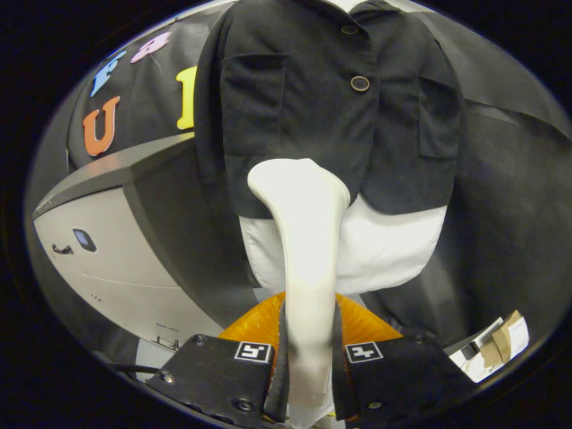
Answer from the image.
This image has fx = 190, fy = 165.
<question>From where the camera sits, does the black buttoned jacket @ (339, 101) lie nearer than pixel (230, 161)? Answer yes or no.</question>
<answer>yes</answer>
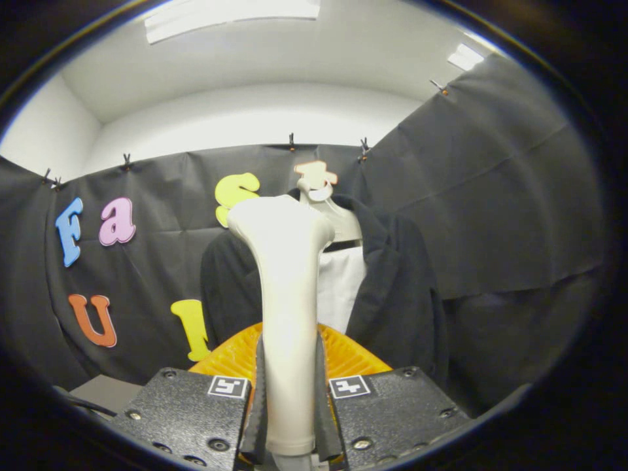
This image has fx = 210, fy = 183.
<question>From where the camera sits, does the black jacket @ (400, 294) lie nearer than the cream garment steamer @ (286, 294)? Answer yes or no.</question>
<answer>no</answer>
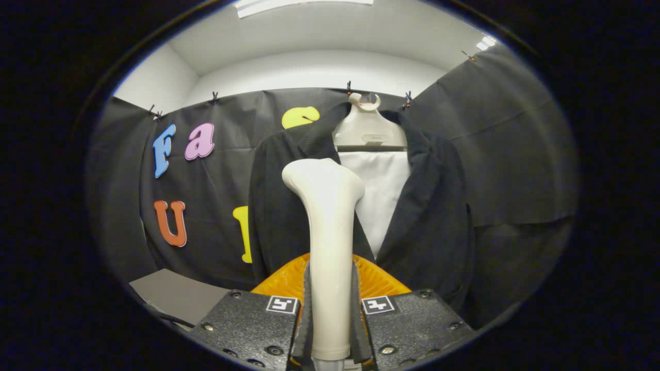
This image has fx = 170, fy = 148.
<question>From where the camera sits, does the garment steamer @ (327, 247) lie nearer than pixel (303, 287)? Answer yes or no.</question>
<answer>no</answer>
